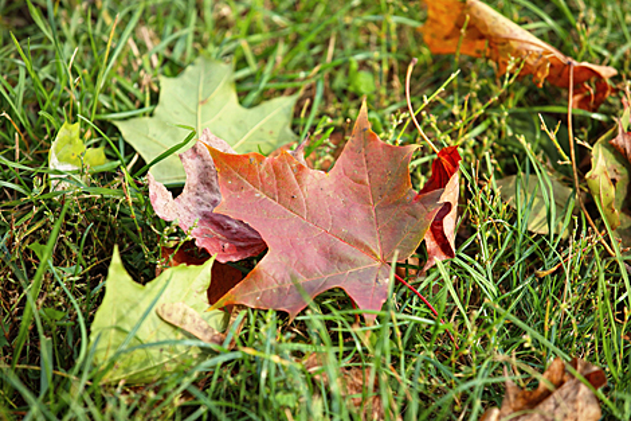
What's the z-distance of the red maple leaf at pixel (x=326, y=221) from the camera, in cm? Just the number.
28.3
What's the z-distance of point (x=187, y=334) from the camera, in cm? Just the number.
26.3
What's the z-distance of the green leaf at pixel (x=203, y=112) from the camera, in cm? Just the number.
35.5
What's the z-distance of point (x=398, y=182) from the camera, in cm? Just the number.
28.5
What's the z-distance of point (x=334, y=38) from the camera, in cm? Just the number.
43.8
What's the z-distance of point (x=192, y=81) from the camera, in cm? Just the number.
36.7
